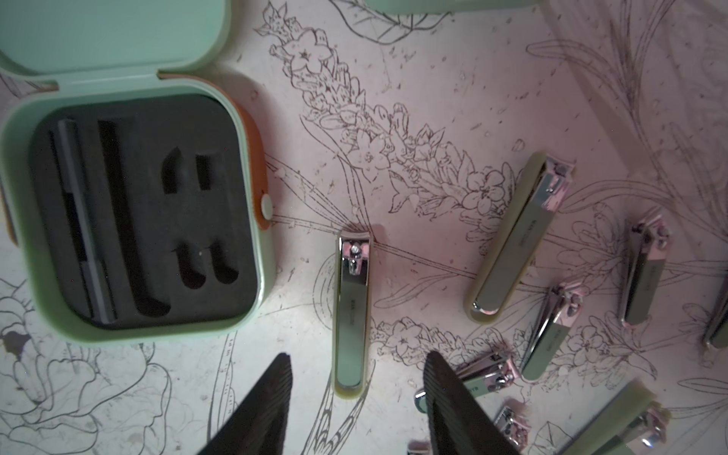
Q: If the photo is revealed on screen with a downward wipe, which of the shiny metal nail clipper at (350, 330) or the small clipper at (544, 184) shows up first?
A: The small clipper.
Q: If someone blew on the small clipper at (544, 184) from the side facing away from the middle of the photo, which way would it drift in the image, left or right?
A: Left.
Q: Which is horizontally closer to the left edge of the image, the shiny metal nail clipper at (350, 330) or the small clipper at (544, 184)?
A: The shiny metal nail clipper.
